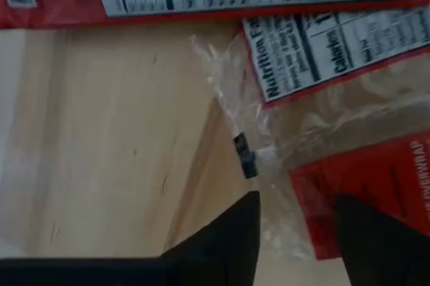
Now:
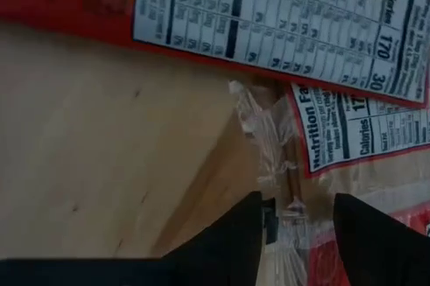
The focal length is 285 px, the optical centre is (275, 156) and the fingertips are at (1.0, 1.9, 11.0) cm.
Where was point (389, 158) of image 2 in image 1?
[380, 69]
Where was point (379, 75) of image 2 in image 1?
out of view
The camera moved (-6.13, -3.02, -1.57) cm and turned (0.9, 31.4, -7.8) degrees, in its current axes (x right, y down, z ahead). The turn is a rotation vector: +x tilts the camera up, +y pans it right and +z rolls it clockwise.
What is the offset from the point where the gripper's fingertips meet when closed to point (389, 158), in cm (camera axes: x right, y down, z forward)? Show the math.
Match in image 1: (380, 69)
Lens distortion: small
Without the rotation = (380, 69) rotated by (-0.9, -31.4, 7.8) degrees = (229, 82)
Shift in x = 229 - 389 = -160 px
Pixels from centre = 229 - 275 = -46 px
Depth = (focal length × move right - pixels from centre × move ahead) / shift = (285 × (-6.13) - (-46) × (-1.57)) / (-160) = (-1747.05 - 72.22) / (-160) = -1819.27 / (-160) = 11.4 cm
Right of the camera = (x - centre x) × depth / focal length = (389 - 275) × 11.4 / 285 = 4.6 cm
Down from the camera = (y - centre y) × depth / focal length = (158 - 156) × 11.4 / 285 = 0.1 cm
From the fingertips = (right, down, depth) - fingertips = (4.6, 0.1, 11.4) - (1.0, 1.9, 11.0) = (3.6, -1.8, 0.4) cm
Would the fingertips close on that exact spot? maybe
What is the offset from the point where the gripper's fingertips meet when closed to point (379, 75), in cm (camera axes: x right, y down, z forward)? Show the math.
Match in image 1: out of view, so can't triangulate
Depth ≈ 10.8 cm
Right of the camera = (x - centre x) × depth / focal length = (379 - 275) × 10.8 / 285 = 3.9 cm
Down from the camera = (y - centre y) × depth / focal length = (75 - 156) × 10.8 / 285 = -3.1 cm
From the fingertips = (right, down, depth) - fingertips = (3.9, -3.1, 10.8) - (1.0, 1.9, 11.0) = (2.9, -5.0, -0.2) cm
Would the fingertips close on that exact spot? no
